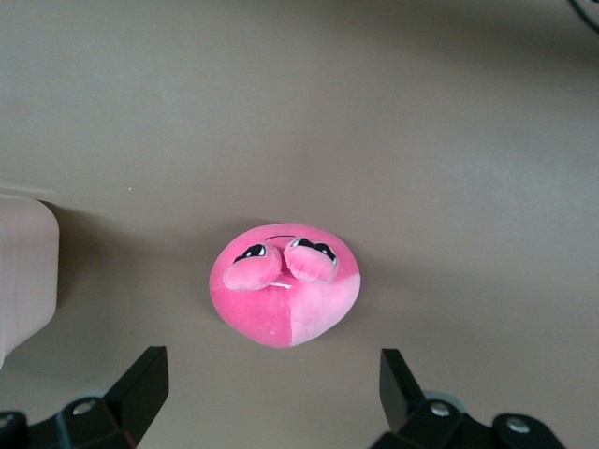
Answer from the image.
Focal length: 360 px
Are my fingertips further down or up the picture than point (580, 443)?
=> Up
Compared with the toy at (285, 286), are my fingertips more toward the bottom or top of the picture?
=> Bottom
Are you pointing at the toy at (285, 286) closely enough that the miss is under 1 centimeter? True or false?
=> False
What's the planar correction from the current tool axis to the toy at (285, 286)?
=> Left 0.4 centimeters, then down 2.9 centimeters
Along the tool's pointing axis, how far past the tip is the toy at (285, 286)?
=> Roughly 21.5 centimeters
